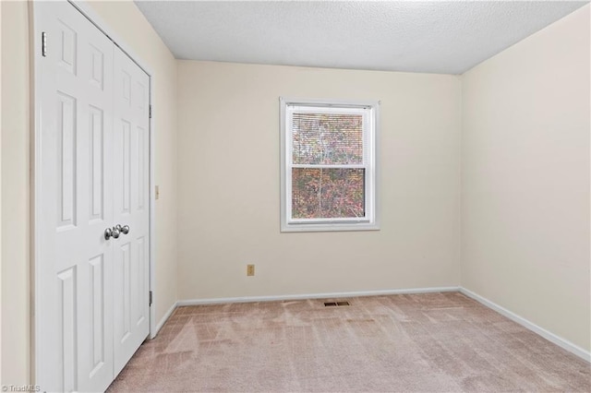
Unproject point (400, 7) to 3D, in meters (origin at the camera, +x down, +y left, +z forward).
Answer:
(-1.31, -0.73, 2.15)

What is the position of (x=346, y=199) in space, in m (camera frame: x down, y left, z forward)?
(0.04, -0.57, 3.44)

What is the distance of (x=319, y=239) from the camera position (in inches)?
131

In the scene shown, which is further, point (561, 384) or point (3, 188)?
point (561, 384)

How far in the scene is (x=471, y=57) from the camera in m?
3.01

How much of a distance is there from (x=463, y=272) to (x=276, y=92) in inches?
112

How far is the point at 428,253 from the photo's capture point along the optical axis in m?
3.47

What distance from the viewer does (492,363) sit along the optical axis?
2092 millimetres

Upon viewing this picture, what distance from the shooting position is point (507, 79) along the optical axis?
2.82 metres

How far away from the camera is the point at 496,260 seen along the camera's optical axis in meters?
2.99

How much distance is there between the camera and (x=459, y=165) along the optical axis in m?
3.48

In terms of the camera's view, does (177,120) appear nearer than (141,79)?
No

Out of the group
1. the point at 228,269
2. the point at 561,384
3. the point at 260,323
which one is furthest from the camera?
the point at 228,269

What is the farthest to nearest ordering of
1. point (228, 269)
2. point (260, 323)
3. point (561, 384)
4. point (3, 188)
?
1. point (228, 269)
2. point (260, 323)
3. point (561, 384)
4. point (3, 188)

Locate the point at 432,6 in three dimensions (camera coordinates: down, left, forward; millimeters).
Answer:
(-1308, -945, 2145)

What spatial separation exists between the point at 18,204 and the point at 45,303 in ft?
1.42

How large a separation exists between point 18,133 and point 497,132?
345cm

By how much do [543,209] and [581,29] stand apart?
1.32 meters

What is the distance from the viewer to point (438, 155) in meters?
3.44

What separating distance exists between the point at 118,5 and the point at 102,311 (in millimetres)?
1797

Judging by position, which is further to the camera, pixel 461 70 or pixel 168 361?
pixel 461 70

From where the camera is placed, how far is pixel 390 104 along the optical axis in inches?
133

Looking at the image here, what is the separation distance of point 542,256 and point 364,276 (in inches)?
61.8
